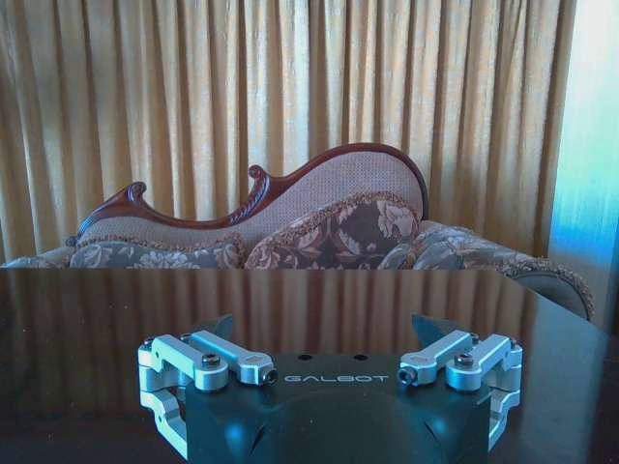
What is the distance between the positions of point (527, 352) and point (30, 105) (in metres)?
2.724

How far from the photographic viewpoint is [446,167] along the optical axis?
91.83 inches

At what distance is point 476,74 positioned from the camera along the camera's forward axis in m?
2.259

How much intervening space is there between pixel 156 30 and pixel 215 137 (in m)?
0.681

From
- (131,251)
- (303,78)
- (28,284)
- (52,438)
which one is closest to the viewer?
(52,438)

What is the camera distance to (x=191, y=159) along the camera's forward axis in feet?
7.551

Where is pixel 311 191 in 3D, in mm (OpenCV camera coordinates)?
(30, -193, 1736)

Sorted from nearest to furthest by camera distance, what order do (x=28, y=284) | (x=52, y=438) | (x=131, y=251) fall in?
(x=52, y=438), (x=28, y=284), (x=131, y=251)

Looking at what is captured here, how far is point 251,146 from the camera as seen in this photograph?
2.262 m

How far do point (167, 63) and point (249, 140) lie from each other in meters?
0.635

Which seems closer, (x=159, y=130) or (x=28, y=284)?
(x=28, y=284)

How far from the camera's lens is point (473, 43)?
7.338 ft

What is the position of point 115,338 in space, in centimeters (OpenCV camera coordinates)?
(-19.0, 10.5, 37.6)

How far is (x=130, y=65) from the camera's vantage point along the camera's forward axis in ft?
7.138

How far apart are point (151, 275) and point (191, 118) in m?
1.878

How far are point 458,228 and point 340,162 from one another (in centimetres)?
59.6

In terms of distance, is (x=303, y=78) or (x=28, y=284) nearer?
(x=28, y=284)

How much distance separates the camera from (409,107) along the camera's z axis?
2.291m

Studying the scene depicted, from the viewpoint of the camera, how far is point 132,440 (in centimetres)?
23.7

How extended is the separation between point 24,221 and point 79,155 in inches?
21.46

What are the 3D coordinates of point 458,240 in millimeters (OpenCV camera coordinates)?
(539, 22, 1324)

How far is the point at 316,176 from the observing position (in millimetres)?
1754
